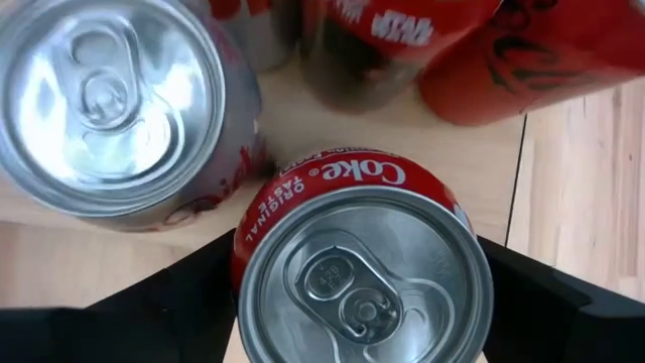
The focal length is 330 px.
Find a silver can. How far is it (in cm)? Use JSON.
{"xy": [131, 99], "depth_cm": 7.5}
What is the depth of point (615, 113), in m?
0.262
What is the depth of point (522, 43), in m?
0.110
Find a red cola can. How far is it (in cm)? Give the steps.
Pixel: (364, 288)
Edges: (233, 255), (483, 255)
Span in pixels = 483 - 233 = 250 px
True span ~ 5.9 cm
Depth = focal length * true span / span in pixels = 330 * 5.9 / 250 = 7.8 cm
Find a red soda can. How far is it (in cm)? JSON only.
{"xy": [373, 39], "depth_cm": 10.0}
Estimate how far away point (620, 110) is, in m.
0.263
